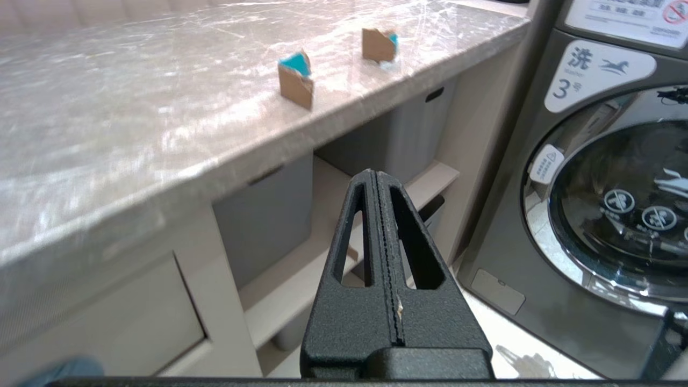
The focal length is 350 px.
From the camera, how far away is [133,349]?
1.222ft

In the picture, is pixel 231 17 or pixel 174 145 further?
pixel 231 17

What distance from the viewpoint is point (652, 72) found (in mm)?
612

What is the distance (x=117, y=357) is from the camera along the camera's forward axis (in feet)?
1.181

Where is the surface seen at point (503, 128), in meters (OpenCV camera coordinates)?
(0.418, -0.181, 0.903)

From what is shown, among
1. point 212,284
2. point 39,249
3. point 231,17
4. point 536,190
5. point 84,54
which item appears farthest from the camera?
point 536,190

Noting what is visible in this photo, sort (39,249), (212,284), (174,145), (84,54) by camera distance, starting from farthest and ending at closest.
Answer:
1. (84,54)
2. (212,284)
3. (174,145)
4. (39,249)

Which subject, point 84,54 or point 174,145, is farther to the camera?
point 84,54

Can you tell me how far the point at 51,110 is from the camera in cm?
37.6

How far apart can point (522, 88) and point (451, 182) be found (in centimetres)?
30.2

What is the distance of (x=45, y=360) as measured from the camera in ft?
0.974

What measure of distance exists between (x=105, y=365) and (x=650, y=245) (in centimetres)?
103.3

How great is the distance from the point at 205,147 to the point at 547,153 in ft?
2.557

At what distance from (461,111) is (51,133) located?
2.766ft

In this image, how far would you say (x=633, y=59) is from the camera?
0.618 m

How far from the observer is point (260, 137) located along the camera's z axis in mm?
333

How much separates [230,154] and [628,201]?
0.861 meters

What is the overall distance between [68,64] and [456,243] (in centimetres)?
109.5

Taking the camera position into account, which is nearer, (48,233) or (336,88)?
(48,233)

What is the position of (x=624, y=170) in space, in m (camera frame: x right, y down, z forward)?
(0.601, -0.059, 0.736)

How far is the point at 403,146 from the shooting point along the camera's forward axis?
0.823m

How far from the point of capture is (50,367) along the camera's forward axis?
30.4cm

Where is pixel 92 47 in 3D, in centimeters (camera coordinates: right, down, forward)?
(-39.3, -23.5, 53.7)
